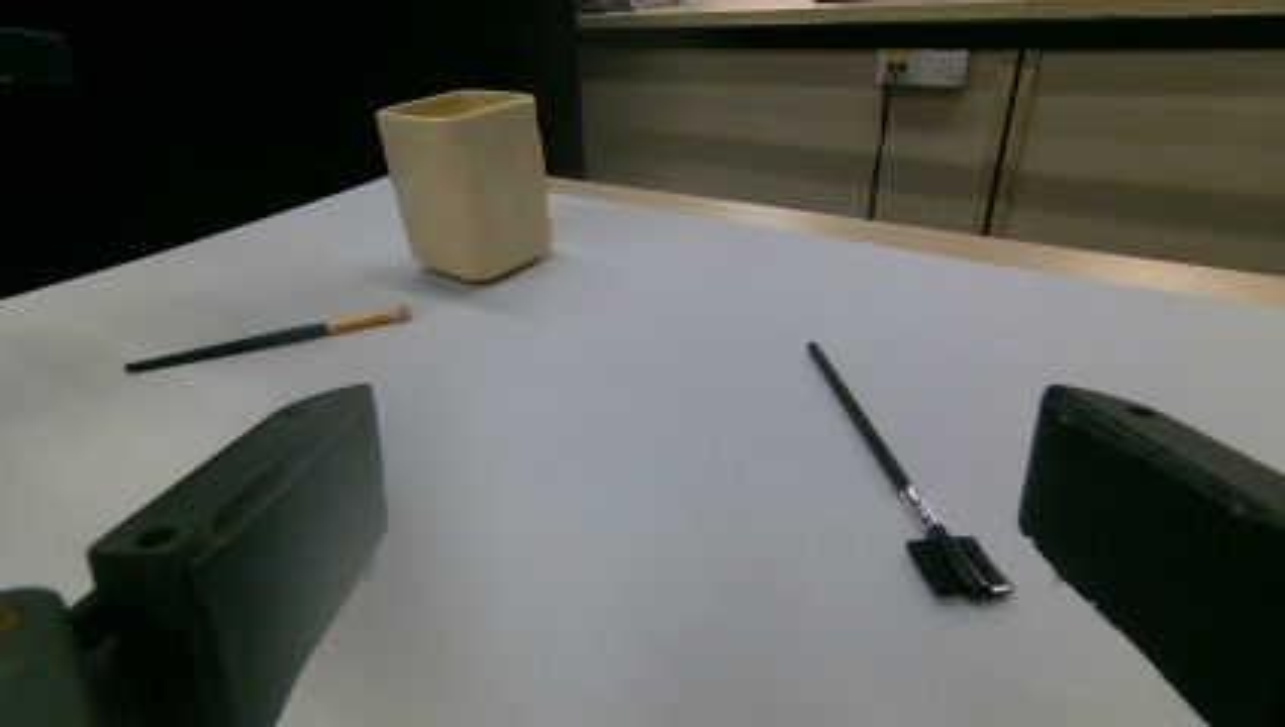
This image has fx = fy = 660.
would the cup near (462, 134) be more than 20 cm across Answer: No.
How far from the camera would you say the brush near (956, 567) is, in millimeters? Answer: 213 mm.
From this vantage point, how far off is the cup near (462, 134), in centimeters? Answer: 39.1 cm.
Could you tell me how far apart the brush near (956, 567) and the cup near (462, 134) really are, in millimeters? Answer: 341 mm.
